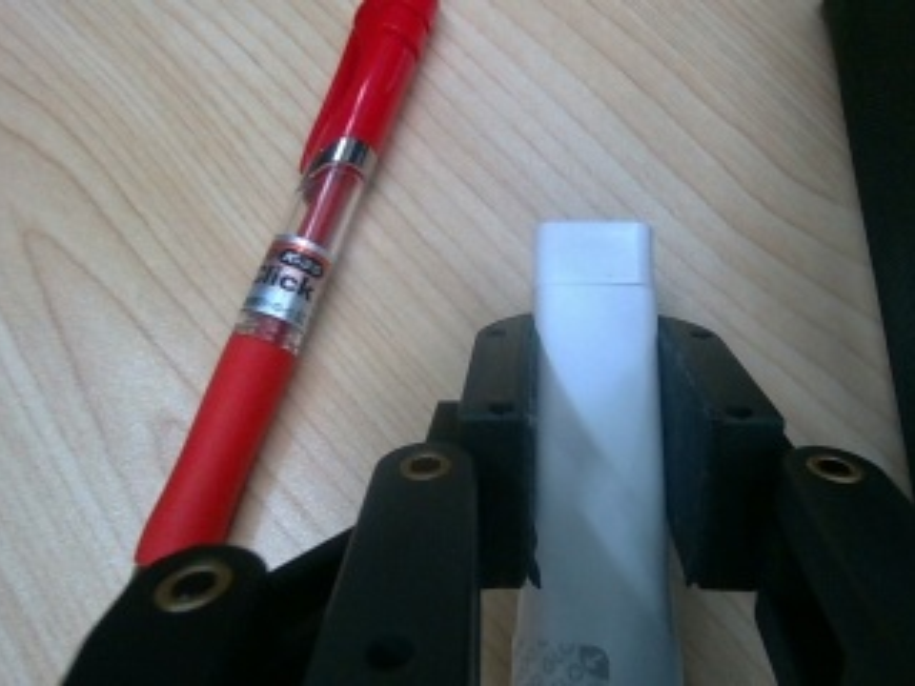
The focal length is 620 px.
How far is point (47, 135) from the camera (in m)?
0.129
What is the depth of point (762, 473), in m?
0.074
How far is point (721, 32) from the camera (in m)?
0.145
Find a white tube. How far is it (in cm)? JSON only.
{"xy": [593, 627], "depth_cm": 8.0}
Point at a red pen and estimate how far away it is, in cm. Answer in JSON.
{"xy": [190, 521], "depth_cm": 9.7}
